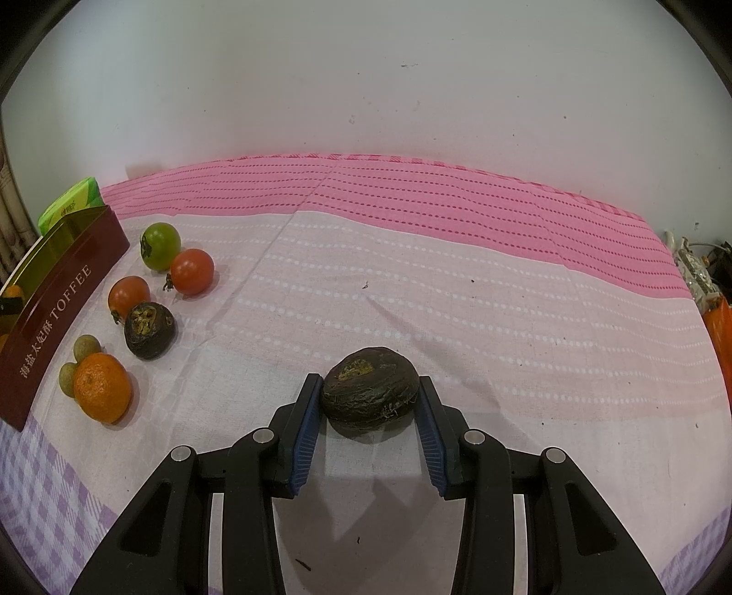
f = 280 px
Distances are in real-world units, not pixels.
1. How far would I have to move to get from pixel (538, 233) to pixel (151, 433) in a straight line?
12.7 in.
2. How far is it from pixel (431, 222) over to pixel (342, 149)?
7.1 in.
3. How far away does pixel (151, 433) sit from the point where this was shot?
4.0 in.
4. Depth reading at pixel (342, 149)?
12.4 in.
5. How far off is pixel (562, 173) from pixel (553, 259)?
7.0 in.
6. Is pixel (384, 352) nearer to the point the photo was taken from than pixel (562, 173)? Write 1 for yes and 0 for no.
1
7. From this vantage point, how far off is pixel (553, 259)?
7.9 in.
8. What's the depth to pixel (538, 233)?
8.7 in.
